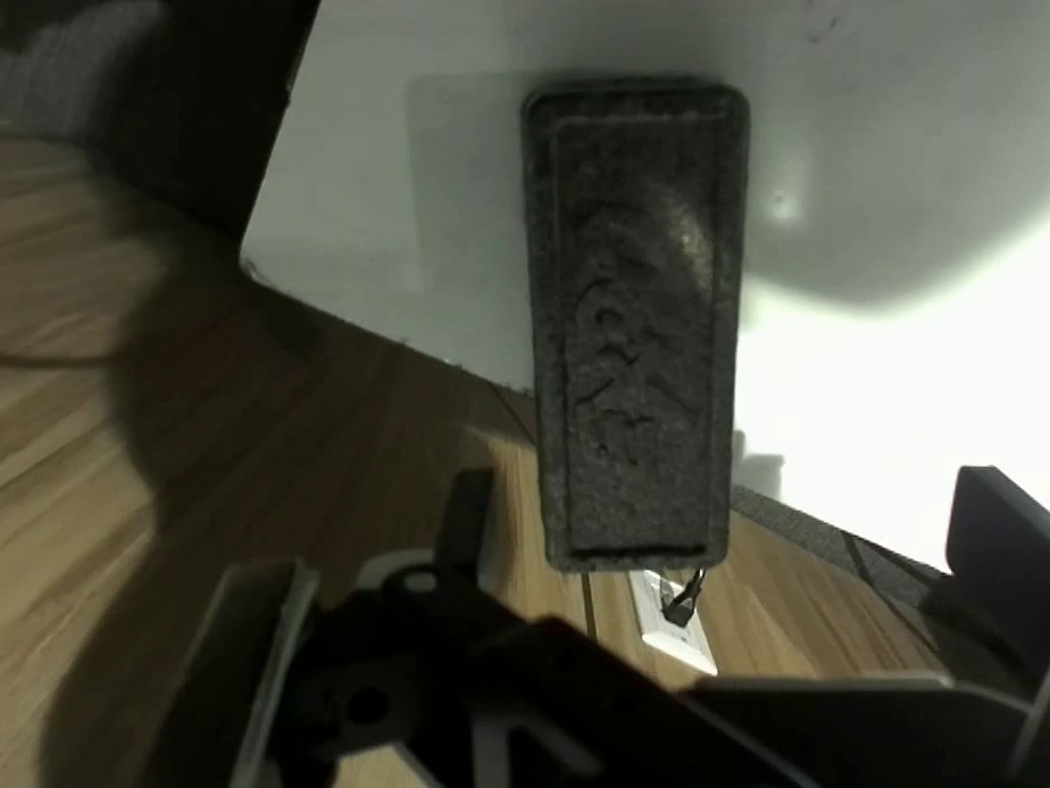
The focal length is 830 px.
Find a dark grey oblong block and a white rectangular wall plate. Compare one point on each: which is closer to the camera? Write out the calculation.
Dark grey oblong block: at (635, 329), depth ≈ 19.9 cm
White rectangular wall plate: at (680, 644), depth ≈ 77.6 cm
Compare the depths: 19.9 < 77.6
Closer: dark grey oblong block
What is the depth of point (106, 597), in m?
0.470
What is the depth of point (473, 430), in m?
0.978
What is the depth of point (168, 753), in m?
0.083
